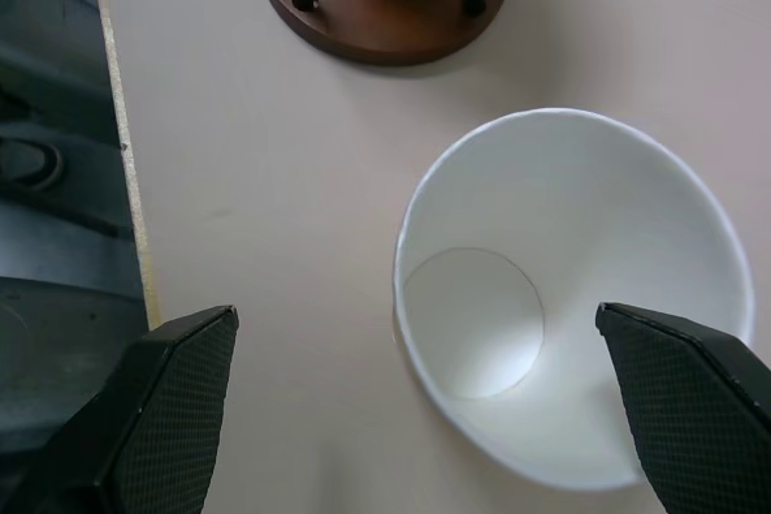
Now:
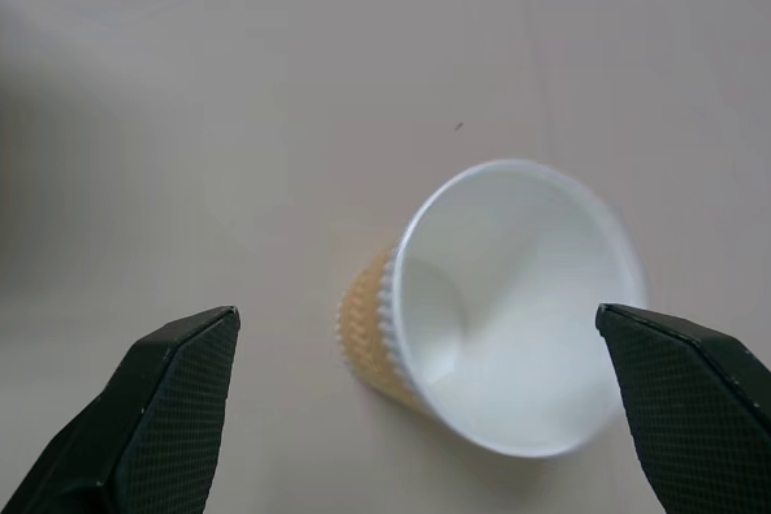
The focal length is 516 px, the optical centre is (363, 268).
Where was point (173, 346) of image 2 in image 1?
on the gripper
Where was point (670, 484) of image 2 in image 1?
on the gripper
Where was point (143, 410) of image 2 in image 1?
on the gripper
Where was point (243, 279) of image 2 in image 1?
[746, 90]
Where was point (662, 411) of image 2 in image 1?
on the gripper
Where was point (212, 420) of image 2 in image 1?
on the gripper
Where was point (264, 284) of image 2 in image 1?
[765, 93]
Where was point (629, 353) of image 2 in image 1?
on the gripper
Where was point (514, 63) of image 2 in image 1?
out of view
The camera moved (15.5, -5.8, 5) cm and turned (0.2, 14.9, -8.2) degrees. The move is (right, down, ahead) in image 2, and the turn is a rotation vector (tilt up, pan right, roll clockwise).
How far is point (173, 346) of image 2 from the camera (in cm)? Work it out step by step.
Match in image 1: it moves with the camera, so can't triangulate
Estimated depth ≈ 7.4 cm
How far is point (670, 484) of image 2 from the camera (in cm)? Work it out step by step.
Match in image 1: it moves with the camera, so can't triangulate
Estimated depth ≈ 7.8 cm
